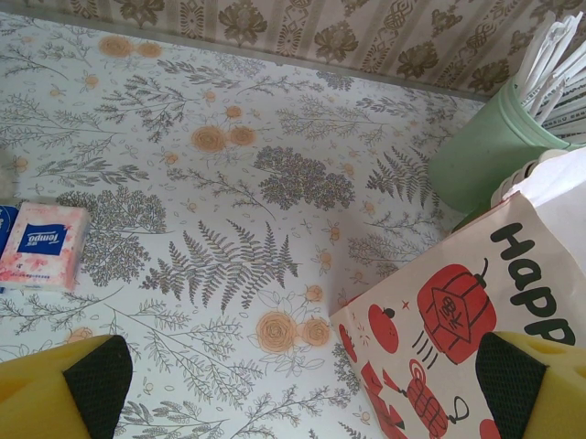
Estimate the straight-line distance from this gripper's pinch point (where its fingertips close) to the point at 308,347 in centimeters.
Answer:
27.7

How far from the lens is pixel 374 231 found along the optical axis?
435mm

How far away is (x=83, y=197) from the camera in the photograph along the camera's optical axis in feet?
1.189

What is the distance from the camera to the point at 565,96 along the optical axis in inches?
15.45

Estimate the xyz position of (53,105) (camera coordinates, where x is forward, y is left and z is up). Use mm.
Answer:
(399, 274, 130)

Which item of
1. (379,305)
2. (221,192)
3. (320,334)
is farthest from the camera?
(221,192)

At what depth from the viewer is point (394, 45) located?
21.63 inches

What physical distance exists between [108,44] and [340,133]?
1.065ft

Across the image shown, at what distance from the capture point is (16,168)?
0.357 m

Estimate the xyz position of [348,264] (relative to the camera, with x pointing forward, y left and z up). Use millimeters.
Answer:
(407, -59, -51)

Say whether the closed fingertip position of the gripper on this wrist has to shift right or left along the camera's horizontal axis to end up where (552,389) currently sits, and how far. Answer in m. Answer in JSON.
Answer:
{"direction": "right", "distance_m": 0.047}

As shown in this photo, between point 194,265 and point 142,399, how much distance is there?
12.6 centimetres

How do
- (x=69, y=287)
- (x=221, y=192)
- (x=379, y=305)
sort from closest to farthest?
(x=379, y=305)
(x=69, y=287)
(x=221, y=192)

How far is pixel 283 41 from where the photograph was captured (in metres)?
0.537

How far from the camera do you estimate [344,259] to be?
409mm

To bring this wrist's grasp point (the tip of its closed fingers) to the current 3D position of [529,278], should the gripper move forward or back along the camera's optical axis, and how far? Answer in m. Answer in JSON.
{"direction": "forward", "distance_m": 0.058}

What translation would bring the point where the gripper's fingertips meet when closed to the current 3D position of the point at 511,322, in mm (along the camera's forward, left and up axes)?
(68, -97, -13)

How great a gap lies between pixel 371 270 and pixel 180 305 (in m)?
0.211

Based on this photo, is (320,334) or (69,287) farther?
(320,334)

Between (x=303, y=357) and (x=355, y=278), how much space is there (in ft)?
0.345

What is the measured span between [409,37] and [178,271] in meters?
0.476

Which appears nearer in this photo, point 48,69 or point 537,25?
point 48,69

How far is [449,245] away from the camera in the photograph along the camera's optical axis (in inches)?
7.43

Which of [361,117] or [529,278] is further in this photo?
[361,117]

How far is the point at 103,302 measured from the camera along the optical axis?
12.80 inches

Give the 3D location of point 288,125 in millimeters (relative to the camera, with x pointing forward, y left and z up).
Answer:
(475, 10, 126)
